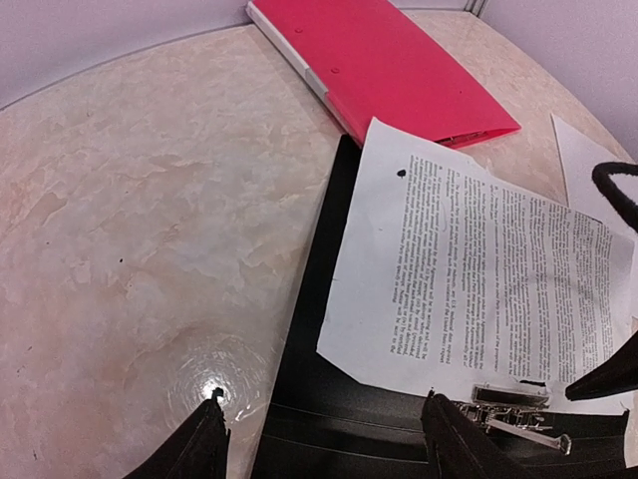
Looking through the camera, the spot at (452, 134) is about 12.1 inches away.
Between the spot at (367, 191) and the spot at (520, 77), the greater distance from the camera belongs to the spot at (520, 77).
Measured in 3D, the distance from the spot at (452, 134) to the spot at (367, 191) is 5.0 inches.
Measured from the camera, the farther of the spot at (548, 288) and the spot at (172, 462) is the spot at (548, 288).
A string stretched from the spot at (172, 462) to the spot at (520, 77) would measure 24.8 inches.
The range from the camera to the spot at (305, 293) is 8.3 inches.
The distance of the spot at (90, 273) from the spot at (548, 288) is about 13.6 inches.
